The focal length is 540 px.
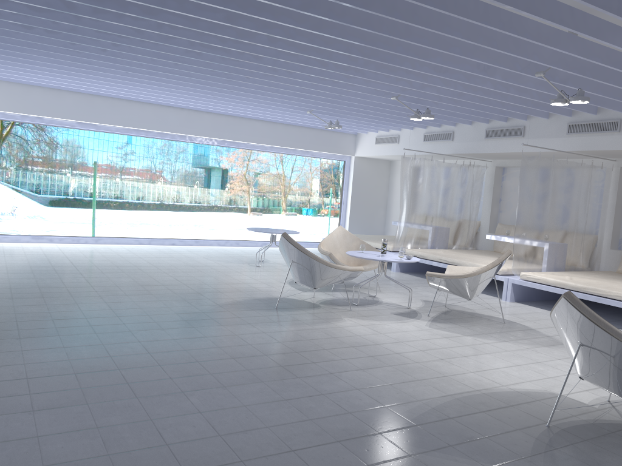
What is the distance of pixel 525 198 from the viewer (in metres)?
6.76

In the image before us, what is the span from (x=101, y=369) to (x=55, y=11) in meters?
3.15

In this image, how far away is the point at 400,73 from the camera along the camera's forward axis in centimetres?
566

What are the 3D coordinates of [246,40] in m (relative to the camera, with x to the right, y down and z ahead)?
(-0.57, -1.70, 4.75)

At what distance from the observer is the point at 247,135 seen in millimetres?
10149

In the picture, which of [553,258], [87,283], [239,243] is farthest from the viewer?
[239,243]

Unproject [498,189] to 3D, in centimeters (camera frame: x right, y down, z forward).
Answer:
(334, -77, 960)

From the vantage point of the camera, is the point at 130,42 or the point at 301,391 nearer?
the point at 301,391

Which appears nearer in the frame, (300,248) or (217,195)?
(300,248)

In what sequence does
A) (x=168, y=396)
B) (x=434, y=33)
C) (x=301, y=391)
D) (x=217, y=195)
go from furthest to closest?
(x=217, y=195) → (x=434, y=33) → (x=301, y=391) → (x=168, y=396)

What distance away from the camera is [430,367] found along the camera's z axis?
12.6 feet

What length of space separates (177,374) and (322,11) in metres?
2.71

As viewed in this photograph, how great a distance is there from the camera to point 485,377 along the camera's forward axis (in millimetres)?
3719

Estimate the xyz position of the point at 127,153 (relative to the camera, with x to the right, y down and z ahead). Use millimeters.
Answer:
(-3664, -1586, 10776)

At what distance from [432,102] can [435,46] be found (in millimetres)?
2873

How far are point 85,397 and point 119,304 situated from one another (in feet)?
7.25

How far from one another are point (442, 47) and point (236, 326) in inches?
115

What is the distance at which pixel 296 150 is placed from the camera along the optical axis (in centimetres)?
1087

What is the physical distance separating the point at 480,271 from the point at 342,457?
10.8ft

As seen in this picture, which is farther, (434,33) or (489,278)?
(489,278)

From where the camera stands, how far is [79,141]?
10302mm

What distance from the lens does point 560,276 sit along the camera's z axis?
21.3 ft

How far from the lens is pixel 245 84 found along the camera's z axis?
23.0 feet
